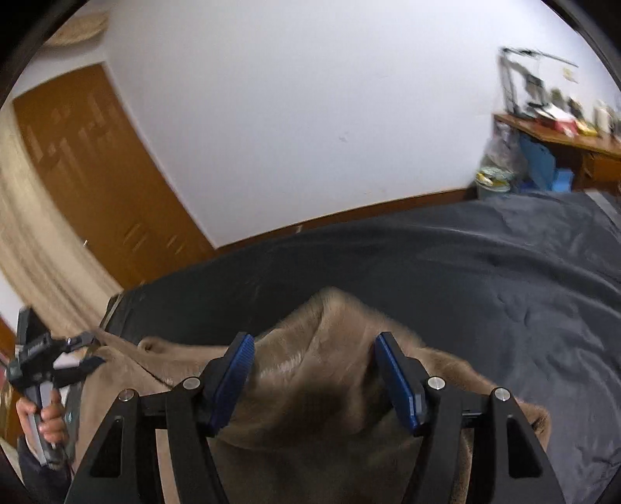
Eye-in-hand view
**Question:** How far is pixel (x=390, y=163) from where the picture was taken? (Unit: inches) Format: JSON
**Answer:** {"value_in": 49.7}

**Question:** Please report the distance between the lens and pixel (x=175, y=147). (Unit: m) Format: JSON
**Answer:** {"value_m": 1.283}

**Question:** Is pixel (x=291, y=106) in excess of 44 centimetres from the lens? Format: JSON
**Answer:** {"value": true}

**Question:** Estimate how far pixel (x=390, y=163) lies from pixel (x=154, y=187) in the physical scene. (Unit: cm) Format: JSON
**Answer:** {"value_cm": 157.2}

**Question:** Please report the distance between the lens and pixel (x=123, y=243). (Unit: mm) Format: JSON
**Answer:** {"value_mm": 1072}

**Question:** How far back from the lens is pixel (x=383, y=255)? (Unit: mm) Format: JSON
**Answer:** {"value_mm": 255}

